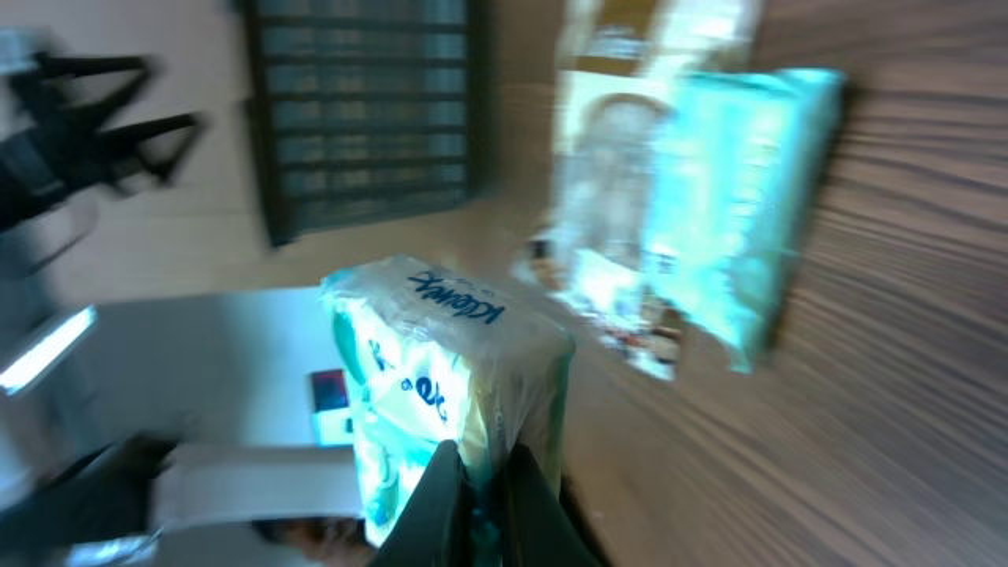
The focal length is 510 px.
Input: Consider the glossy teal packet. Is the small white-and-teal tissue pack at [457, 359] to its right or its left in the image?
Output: left
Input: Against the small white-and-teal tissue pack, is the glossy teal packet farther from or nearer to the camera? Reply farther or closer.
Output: farther
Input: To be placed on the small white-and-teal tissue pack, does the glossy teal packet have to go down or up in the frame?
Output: down
